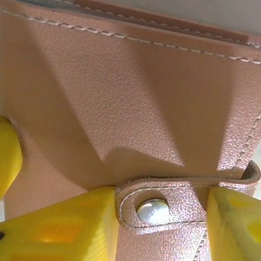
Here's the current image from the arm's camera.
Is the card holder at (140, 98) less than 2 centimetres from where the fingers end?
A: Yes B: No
B
